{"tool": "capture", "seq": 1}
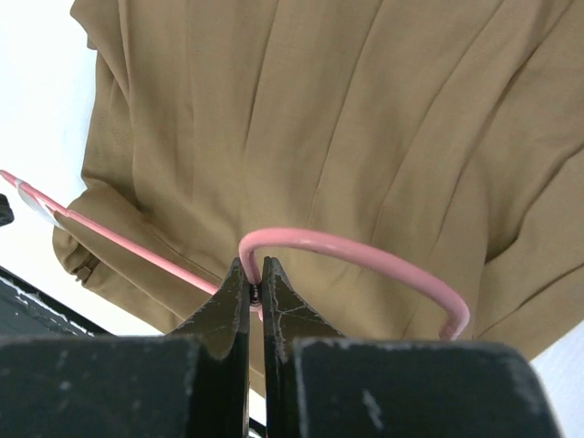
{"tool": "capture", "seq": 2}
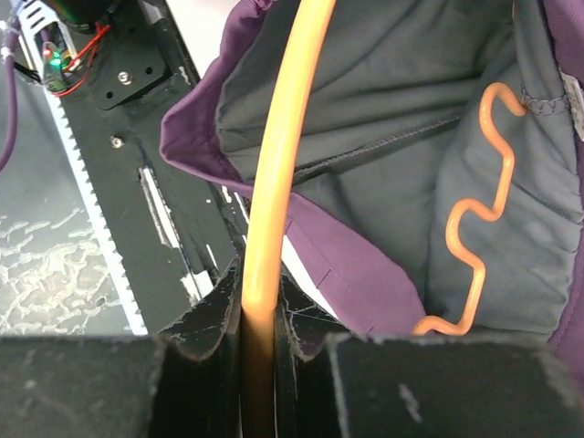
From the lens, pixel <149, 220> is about 31.1 cm away.
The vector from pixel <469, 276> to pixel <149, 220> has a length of 23.4 cm.
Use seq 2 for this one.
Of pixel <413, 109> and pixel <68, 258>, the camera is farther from pixel <68, 258>.
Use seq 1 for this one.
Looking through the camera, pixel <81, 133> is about 31.4 cm away.
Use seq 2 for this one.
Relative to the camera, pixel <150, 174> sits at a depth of 31.3 cm.
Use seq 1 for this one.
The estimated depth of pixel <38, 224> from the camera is 33.4 cm.
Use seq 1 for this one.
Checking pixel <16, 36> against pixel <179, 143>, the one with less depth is pixel <179, 143>.
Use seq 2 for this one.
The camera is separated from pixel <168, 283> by 30.5 cm.
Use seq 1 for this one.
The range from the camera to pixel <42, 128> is 32.1 cm.
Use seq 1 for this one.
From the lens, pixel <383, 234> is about 25.2 cm away.
